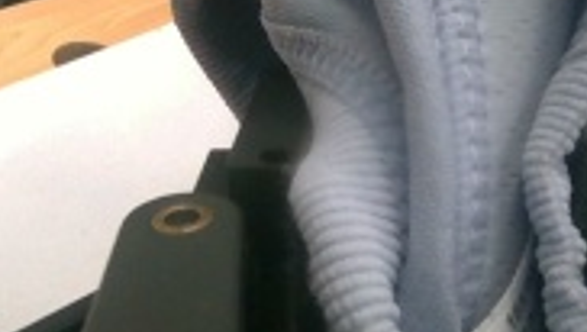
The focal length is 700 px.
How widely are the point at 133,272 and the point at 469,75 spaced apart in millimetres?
46

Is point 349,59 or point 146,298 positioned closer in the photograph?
point 146,298

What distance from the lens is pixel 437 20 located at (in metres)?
0.087

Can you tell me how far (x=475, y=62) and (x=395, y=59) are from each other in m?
0.010

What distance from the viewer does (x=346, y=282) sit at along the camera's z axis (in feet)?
0.258

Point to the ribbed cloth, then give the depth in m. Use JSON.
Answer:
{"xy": [446, 166], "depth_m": 0.084}

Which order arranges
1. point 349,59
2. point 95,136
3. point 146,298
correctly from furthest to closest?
point 95,136
point 349,59
point 146,298

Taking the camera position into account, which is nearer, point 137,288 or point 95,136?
point 137,288

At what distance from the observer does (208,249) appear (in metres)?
0.075

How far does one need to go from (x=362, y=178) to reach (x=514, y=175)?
20mm

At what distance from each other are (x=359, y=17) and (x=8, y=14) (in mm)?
550

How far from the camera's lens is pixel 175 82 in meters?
0.531

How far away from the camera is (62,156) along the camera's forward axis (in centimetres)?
44.5

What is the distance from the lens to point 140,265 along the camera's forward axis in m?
0.073

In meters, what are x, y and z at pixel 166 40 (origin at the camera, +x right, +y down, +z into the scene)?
(-0.099, -0.099, 0.571)

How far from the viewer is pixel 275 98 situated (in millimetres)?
102

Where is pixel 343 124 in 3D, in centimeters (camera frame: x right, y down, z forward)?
(0.7, -0.5, 9.1)

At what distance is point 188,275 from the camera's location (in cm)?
7.1
